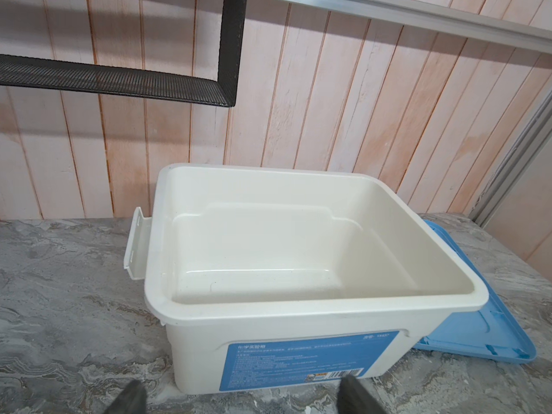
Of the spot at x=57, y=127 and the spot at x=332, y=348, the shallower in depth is the spot at x=332, y=348.
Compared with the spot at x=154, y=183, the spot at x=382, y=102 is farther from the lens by 8 cm.
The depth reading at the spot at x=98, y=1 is 38 cm.
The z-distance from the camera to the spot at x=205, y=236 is 43 cm.
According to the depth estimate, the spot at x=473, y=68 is 64 cm from the camera.
